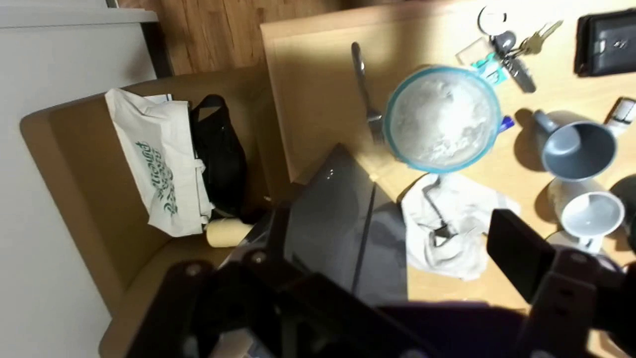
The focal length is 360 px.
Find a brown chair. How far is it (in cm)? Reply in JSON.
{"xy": [89, 199], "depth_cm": 101.0}
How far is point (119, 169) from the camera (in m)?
1.112
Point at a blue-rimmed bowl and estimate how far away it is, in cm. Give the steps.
Pixel: (441, 119)
Endpoints: (387, 103), (496, 136)
Apparent size = √((496 − 387)² + (136 − 103)²) = 114 px
Physical size ≈ 16.3 cm
Depth = focal length × physical size / apparent size = 360 × 16.3 / 114 = 51.5 cm
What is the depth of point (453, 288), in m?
0.728
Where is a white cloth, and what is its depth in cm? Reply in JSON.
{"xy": [452, 223], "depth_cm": 62.4}
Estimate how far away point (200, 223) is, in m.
1.064
